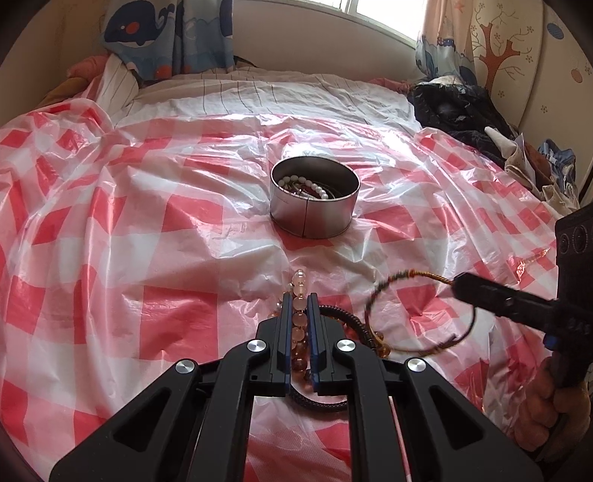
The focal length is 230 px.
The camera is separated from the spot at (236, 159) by 296 millimeters.
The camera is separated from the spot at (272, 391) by 65 millimeters.
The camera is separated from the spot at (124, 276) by 138 millimeters.
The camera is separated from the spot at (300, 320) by 111 millimeters.
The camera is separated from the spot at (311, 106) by 616 millimeters.
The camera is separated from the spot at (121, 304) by 124 millimeters.
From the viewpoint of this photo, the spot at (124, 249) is 154 millimeters away.
